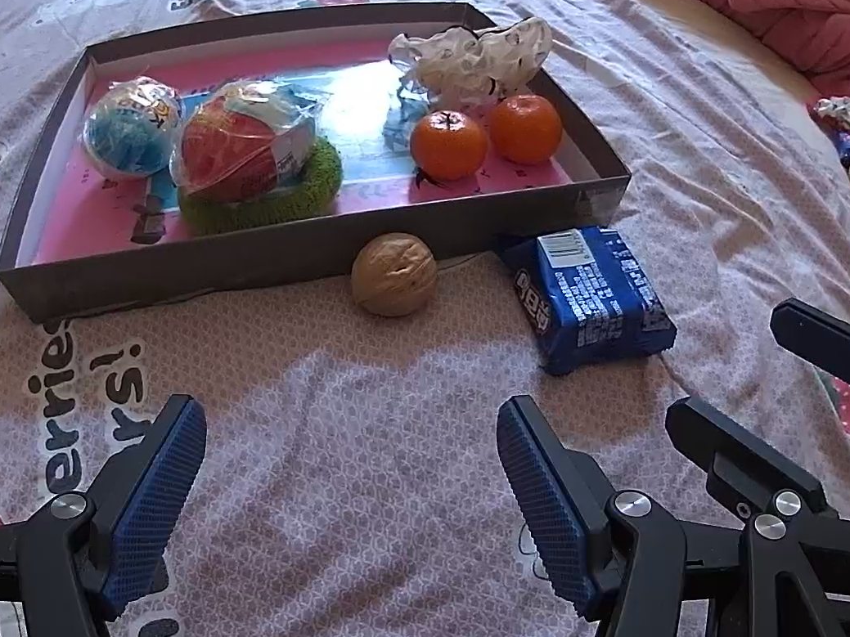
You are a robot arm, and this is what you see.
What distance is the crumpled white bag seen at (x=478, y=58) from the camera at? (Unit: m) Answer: 0.252 metres.
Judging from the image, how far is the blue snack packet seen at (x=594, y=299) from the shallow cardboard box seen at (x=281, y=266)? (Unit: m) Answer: 0.128 metres.
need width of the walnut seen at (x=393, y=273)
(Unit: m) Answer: 0.034 metres.
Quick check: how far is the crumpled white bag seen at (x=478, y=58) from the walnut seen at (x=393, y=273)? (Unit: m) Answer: 0.142 metres.
